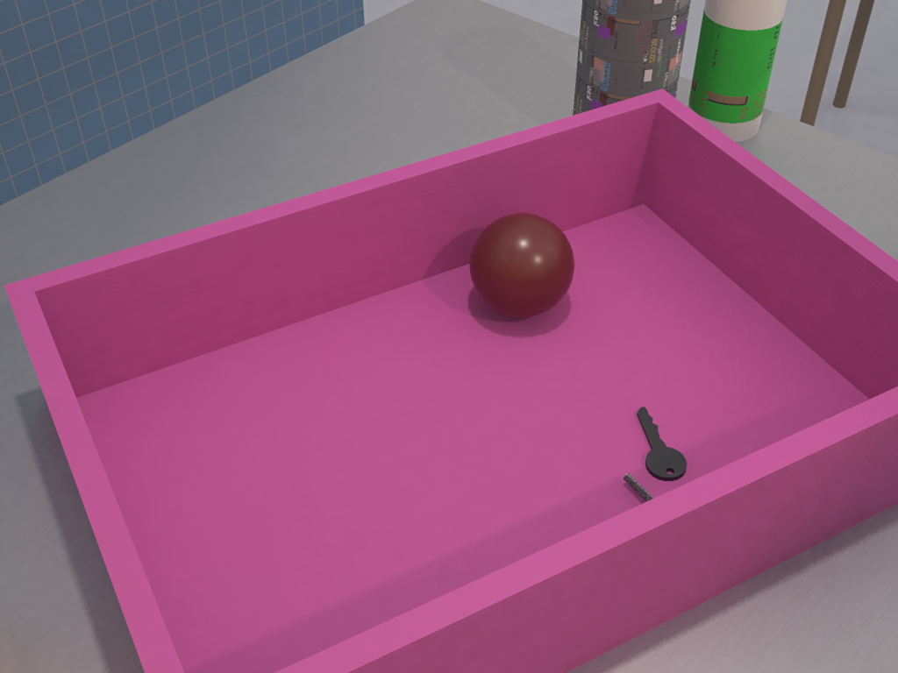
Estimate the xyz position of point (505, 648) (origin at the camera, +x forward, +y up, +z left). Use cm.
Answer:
(39.9, -11.6, -2.1)

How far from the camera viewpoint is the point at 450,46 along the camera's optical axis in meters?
0.83

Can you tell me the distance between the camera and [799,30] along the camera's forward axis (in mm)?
2643

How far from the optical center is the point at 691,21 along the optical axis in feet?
8.79

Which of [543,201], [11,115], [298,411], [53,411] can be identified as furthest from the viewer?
[11,115]

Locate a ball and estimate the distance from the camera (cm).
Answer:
[522, 265], 55.5 cm

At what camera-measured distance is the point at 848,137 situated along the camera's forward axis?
2282 mm

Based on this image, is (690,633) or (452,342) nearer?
(690,633)

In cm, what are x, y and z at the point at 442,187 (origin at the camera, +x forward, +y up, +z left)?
(58.3, 8.1, 0.4)

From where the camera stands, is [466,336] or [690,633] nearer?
[690,633]

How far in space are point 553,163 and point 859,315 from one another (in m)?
0.19

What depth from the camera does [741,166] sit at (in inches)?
22.69

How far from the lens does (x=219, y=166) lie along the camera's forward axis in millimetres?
711

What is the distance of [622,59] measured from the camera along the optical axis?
65.9cm

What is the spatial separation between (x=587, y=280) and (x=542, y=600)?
26.5 cm

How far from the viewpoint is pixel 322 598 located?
461 mm

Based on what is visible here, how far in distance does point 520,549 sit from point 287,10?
0.62 m

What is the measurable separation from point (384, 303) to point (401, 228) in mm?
45
